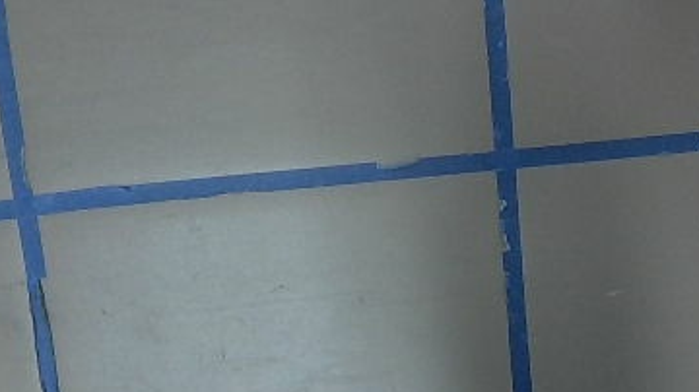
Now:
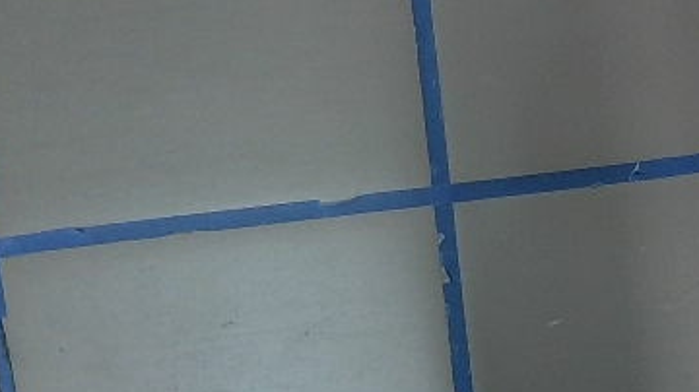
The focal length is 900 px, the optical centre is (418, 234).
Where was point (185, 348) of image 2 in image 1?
[234, 313]
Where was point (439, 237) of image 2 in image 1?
[501, 204]
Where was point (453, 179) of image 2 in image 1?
[516, 144]
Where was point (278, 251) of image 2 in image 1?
[333, 214]
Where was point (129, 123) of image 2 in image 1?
[178, 76]
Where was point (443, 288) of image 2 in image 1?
[503, 256]
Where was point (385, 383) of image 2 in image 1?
[439, 351]
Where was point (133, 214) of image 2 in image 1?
[181, 172]
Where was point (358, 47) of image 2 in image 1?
[422, 3]
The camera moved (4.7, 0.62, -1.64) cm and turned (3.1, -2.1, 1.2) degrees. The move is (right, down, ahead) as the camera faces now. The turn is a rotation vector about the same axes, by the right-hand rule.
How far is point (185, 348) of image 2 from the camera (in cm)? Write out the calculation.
Match in image 1: (234, 313)
Lens distortion: small
Corrected for the turn = (234, 313) rotated by (-3.1, 2.1, -1.2) degrees = (269, 365)
Parallax in x = 269 - 185 = 84 px
Pixels from centre = 269 - 418 = -149 px
Depth = (focal length * move right - pixels from centre * move ahead) / parallax = (900 * 4.7 - (-149) * (-1.64)) / 84 = (4230 - 244.36) / 84 = 3985.64 / 84 = 47.4 cm
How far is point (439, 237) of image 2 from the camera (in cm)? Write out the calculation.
Match in image 1: (501, 204)
Lens distortion: small
Corrected for the turn = (501, 204) rotated by (-3.1, 2.1, -1.2) degrees = (534, 251)
Parallax in x = 534 - 439 = 95 px
Pixels from centre = 534 - 418 = 116 px
Depth = (focal length * move right - pixels from centre * move ahead) / parallax = (900 * 4.7 - 116 * (-1.64)) / 95 = (4230 - (-190.24)) / 95 = 4420.24 / 95 = 46.5 cm
